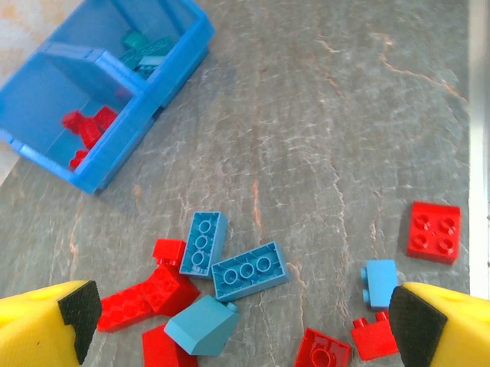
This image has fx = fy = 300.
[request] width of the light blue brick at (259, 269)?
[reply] The light blue brick at (259, 269): about 3.5 centimetres.
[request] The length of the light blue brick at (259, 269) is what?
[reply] It measures roughly 6.6 centimetres.
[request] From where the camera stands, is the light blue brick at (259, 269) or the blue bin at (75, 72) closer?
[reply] The light blue brick is the nearer one.
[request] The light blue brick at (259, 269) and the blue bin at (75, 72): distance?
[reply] About 42.3 centimetres.
